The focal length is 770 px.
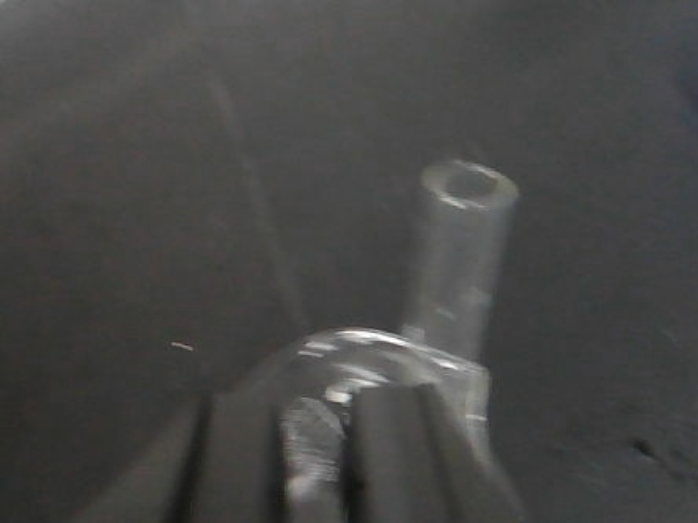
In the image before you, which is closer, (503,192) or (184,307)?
(503,192)

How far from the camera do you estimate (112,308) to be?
1.358 feet

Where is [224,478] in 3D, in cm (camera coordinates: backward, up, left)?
(-8.6, -2.4, 1.4)

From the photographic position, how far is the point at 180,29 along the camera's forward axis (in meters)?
0.518

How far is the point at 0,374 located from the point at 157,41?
242 millimetres

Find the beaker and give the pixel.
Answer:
[359,351]

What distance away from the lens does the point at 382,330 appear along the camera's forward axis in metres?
0.351

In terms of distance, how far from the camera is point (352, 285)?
0.368 meters

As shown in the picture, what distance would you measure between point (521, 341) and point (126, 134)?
285 millimetres

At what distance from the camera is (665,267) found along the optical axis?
0.322m

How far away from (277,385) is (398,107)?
0.166 metres

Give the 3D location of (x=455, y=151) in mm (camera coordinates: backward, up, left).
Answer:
(-387, 54, -52)

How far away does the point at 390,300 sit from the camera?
357 mm

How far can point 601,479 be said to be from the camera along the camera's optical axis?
29.1 centimetres

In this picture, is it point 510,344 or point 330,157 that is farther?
point 330,157

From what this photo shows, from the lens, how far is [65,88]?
530 mm

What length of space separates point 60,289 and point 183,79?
0.507 feet

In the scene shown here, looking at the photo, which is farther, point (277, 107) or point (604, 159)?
point (277, 107)
